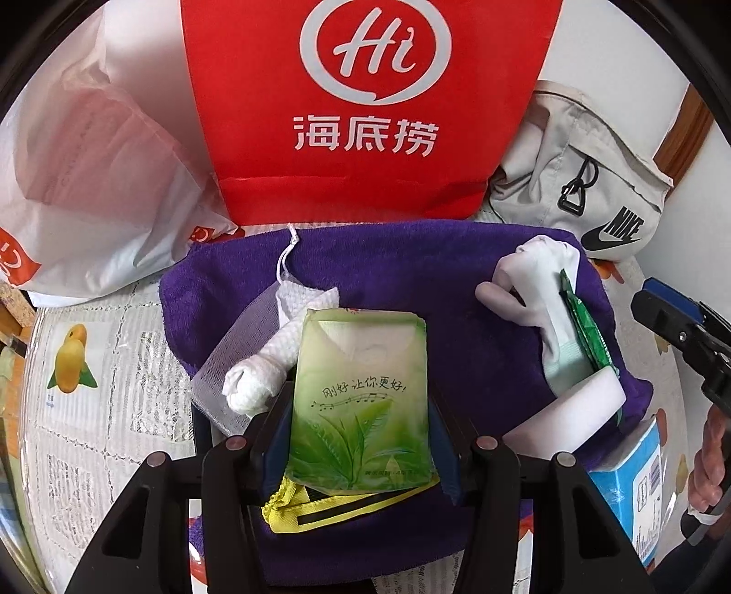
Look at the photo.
I'm about to grab the green tissue pack. How wide is it, in meters?
Just about 0.051 m.
Can you see whether the green tissue pack or the purple towel at (425, 269) is farther from the camera?
The purple towel, it's more distant.
How far away does the white plastic bag at (138, 188) sit from the point where this was shot, in meters?
Looks like 0.129 m.
